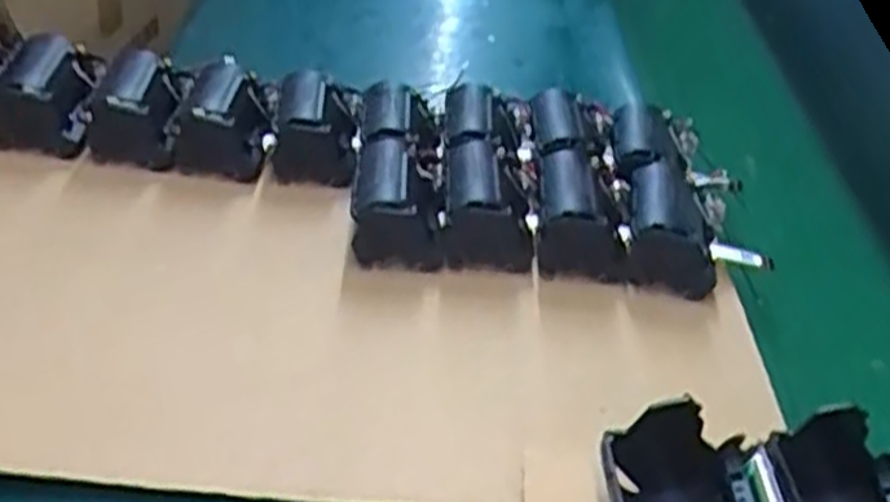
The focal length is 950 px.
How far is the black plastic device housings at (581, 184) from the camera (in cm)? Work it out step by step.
Edge pixels: (573, 93), (581, 275)
True span ≈ 10.1 cm
Span in the image = √((581 - 573)² + (275 - 93)²) = 182 px
Distance from the camera = focal length × true span / span in the image = 950 × 10.1 / 182 = 52.7 cm
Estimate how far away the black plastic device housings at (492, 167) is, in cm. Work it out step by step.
Edge pixels: (488, 87), (485, 266)
True span ≈ 10.0 cm
Span in the image = √((488 - 485)² + (266 - 87)²) = 179 px
Distance from the camera = focal length × true span / span in the image = 950 × 10.0 / 179 = 53.1 cm
